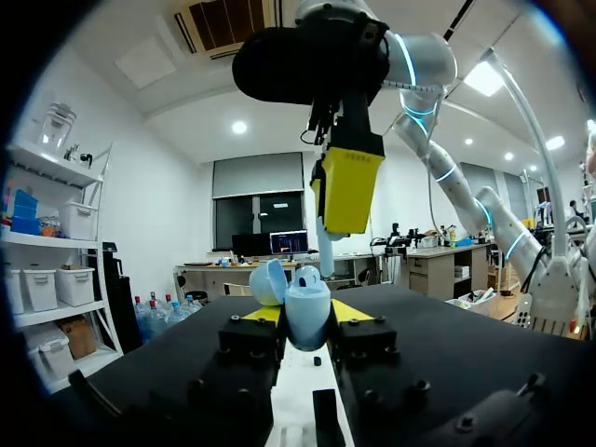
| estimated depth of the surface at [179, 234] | 8 feet |
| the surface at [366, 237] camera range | 10 feet |
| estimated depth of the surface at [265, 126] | 7 feet |
